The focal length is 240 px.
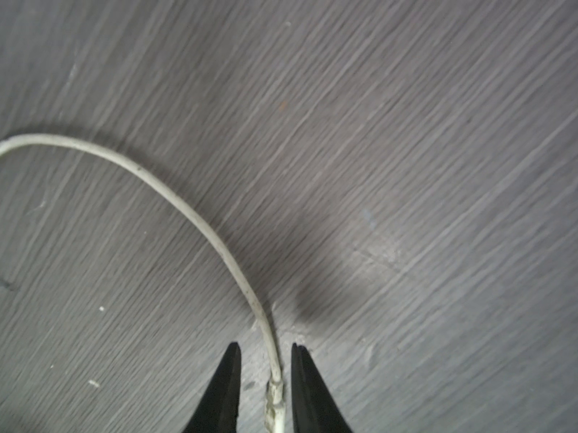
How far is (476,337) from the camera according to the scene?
10.1cm

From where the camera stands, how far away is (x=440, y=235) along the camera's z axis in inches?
3.68

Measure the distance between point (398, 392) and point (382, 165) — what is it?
90mm

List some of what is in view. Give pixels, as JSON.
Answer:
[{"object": "cable", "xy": [199, 226]}]

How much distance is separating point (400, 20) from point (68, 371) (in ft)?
0.660

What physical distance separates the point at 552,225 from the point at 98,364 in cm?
19.8

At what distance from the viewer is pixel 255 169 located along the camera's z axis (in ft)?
0.301

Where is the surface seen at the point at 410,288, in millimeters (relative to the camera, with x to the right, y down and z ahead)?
(47, 26, 98)

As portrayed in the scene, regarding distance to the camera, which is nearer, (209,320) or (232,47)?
(232,47)

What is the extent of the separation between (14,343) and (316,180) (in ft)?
0.554

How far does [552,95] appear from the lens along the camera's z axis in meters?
0.084

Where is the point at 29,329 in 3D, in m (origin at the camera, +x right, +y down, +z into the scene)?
(-0.130, 0.053, 0.111)

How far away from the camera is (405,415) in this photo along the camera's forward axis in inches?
4.30

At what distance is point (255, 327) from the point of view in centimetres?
10.4

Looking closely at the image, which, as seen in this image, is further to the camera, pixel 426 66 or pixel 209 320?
pixel 209 320

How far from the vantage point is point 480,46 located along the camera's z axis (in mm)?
82

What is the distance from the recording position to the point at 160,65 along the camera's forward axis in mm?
86
